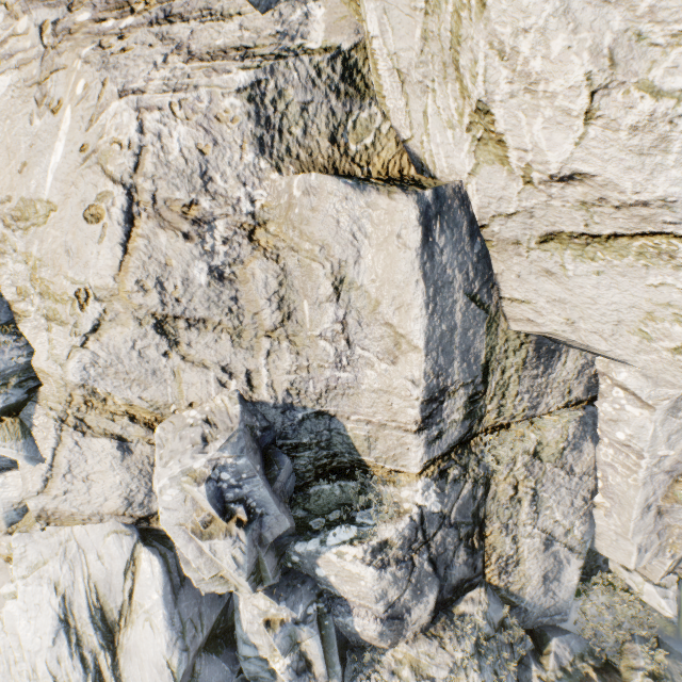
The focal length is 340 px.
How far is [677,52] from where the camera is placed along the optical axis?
3217mm

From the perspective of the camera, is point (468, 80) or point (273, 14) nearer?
point (468, 80)

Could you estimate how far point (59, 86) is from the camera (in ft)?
19.1

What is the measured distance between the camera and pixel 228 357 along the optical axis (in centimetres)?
652

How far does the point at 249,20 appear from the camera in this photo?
538 cm

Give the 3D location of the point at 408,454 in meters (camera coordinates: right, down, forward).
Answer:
(1.35, 2.27, 6.82)

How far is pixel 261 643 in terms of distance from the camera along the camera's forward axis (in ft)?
25.3

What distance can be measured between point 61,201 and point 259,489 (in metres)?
6.24

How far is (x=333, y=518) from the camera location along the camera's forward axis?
25.0 ft

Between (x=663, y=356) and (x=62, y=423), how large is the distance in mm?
10768

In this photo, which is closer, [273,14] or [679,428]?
[273,14]

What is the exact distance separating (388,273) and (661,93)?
3.57 m

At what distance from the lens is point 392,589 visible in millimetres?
7805

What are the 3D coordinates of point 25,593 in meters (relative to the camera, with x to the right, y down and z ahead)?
(-6.86, 5.47, 7.41)

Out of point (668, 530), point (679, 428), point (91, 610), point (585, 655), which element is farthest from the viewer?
point (585, 655)

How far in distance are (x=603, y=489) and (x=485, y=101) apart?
911 cm

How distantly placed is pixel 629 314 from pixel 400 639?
8985 millimetres

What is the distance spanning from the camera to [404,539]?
7.37 metres

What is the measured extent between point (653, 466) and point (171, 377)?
10.3 meters

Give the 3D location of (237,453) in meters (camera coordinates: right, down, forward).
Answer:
(-1.78, 1.92, 5.83)

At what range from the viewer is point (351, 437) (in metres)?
7.03

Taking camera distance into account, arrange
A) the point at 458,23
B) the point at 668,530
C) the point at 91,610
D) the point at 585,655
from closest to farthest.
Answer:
the point at 458,23 < the point at 91,610 < the point at 668,530 < the point at 585,655

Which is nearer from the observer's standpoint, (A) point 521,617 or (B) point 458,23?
(B) point 458,23
